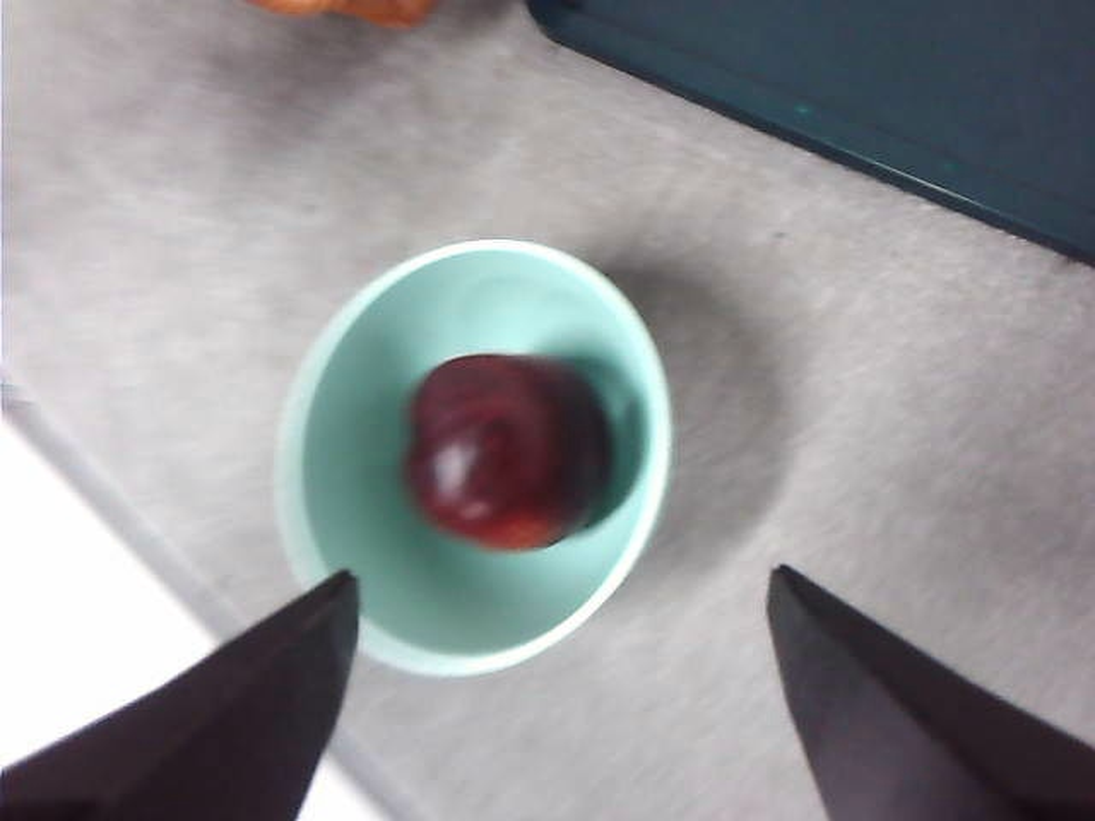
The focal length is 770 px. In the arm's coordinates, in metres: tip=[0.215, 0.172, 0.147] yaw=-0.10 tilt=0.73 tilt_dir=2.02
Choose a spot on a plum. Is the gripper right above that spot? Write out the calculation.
Plum: at (507, 450)
Going straight down, the gripper lands at: (734, 595)
Gap right in the image ~ -0.048 m
Gap up in the image ~ 0.037 m
Image right, in the arm's axes = (cos(yaw), sin(yaw)) = (cos(-0.10), sin(-0.10)) = (0.995, -0.100)
Image up, in the arm's axes = (-sin(yaw), cos(yaw)) = (0.100, 0.995)
Move = gap right * image right + gap up * image up = -0.048 * (0.995, -0.100) + 0.037 * (0.100, 0.995) = (-0.044, 0.042) m
New position = tip + move = (0.215, 0.172) + (-0.044, 0.042) = (0.171, 0.214) m
Distance to move = sqrt((-0.044)**2 + 0.042**2) = 0.061 m
Lined up (within 0.02 m)? 0.061 >= 0.02, so no
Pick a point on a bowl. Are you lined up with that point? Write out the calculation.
Bowl: at (341, 513)
Going straight down, the gripper lands at: (734, 595)
Gap right in the image ~ -0.121 m
Gap up in the image ~ 0.025 m
Image right, in the arm's axes = (cos(yaw), sin(yaw)) = (cos(-0.10), sin(-0.10)) = (0.995, -0.100)
Image up, in the arm's axes = (-sin(yaw), cos(yaw)) = (0.100, 0.995)
Move = gap right * image right + gap up * image up = -0.121 * (0.995, -0.100) + 0.025 * (0.100, 0.995) = (-0.118, 0.037) m
New position = tip + move = (0.215, 0.172) + (-0.118, 0.037) = (0.097, 0.209) m
Distance to move = sqrt((-0.118)**2 + 0.037**2) = 0.124 m
Lined up (within 0.02 m)? 0.124 >= 0.02, so no
